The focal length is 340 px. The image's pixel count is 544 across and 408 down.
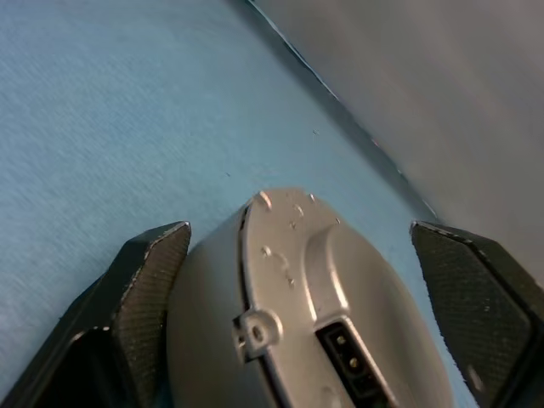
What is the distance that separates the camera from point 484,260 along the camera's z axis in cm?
7.1

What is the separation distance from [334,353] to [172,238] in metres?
0.049

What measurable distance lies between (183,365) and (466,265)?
0.221 ft

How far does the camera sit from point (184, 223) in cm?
9.8

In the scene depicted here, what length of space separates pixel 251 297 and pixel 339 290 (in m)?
0.020

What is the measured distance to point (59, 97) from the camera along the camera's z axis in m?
0.123

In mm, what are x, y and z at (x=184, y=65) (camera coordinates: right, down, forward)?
(-52, -84, 196)

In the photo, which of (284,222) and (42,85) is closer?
(284,222)

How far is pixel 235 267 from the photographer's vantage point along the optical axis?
72 mm

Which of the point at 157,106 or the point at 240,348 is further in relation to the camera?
the point at 157,106

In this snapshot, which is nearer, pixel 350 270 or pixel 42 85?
pixel 350 270

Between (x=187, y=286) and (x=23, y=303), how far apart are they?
0.132 ft

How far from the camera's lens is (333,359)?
0.069 metres

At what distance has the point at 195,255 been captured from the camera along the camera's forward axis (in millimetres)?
87

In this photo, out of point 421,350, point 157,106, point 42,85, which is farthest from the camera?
point 157,106

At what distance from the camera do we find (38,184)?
0.100m

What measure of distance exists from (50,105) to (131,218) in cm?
5.1

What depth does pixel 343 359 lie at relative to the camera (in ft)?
0.222

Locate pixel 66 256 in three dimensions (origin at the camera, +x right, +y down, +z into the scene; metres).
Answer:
(-0.057, 0.013, 0.093)

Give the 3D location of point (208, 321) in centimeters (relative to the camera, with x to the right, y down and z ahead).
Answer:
(-1.4, 2.4, 7.1)

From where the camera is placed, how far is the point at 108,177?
0.118 m

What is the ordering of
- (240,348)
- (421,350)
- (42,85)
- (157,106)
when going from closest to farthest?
(240,348) → (421,350) → (42,85) → (157,106)

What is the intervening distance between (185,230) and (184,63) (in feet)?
0.453
